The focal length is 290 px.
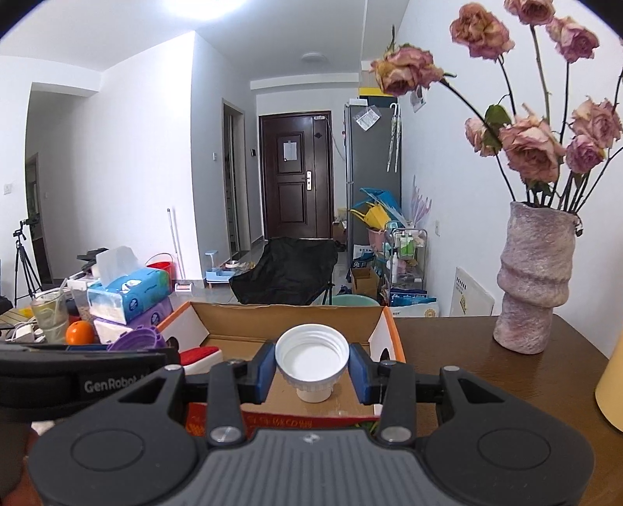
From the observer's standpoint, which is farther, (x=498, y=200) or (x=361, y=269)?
(x=361, y=269)

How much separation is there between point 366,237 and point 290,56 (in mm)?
2588

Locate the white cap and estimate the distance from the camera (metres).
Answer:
(312, 356), 0.144 metres

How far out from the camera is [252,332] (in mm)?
466

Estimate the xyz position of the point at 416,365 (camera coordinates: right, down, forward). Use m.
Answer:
(0.152, 0.124, 0.395)

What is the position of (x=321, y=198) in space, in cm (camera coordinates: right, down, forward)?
(13.1, -131.2, 449.6)

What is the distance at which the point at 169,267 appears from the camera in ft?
8.71

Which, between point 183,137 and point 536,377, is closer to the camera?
point 536,377

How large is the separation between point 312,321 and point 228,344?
0.15 meters

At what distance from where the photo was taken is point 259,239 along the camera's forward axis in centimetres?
462.8

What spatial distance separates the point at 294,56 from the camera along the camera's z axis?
2922 millimetres

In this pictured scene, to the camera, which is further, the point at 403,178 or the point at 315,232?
the point at 315,232

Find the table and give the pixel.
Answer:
[467, 350]

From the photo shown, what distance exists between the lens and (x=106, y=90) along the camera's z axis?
211.5cm

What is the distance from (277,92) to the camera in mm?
3904

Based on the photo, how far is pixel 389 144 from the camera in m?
2.59

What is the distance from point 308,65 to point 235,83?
1053mm

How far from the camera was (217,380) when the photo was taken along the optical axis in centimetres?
8.2

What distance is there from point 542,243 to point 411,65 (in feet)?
0.98
